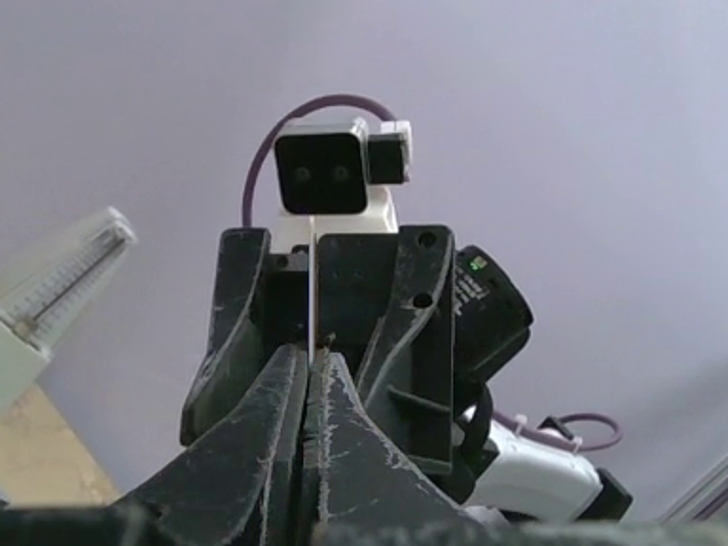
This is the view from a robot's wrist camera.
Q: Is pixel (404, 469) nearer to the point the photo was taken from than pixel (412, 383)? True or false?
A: true
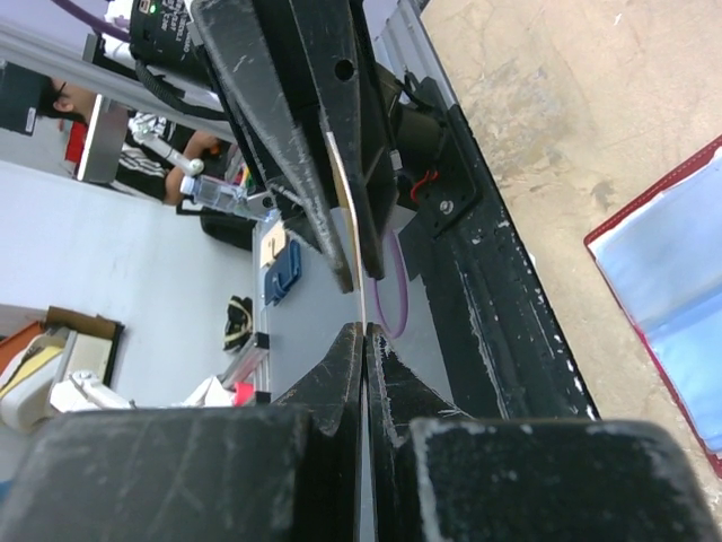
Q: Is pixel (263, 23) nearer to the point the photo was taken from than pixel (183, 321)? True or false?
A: true
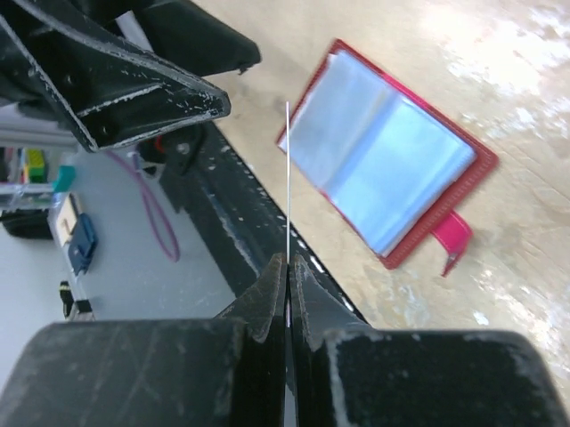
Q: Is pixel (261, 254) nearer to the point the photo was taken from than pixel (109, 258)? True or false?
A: true
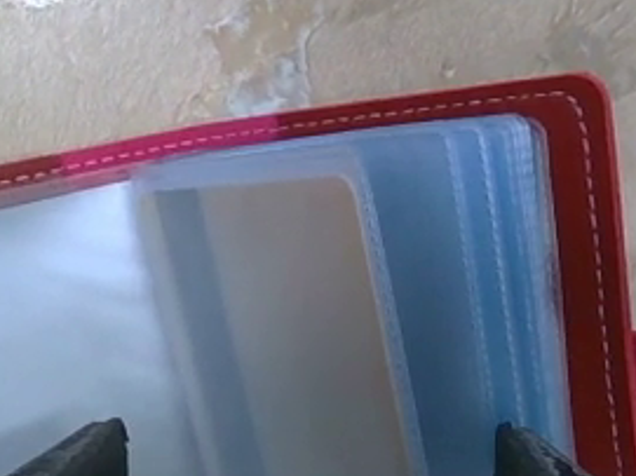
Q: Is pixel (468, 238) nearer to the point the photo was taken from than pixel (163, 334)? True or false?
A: true
